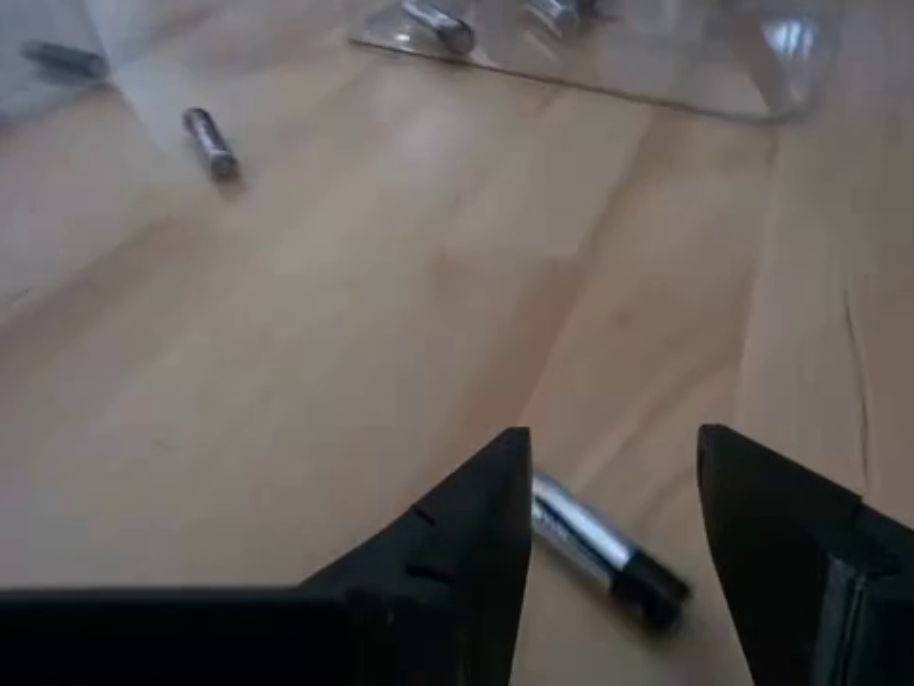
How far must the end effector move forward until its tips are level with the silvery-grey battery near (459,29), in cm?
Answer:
22 cm
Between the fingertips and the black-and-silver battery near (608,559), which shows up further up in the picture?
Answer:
the fingertips
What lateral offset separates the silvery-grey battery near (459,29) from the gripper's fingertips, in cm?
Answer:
left 5 cm
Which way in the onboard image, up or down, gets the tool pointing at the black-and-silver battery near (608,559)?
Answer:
down
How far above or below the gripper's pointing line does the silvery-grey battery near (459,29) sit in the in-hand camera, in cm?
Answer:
up 10 cm
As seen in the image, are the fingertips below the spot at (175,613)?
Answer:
no
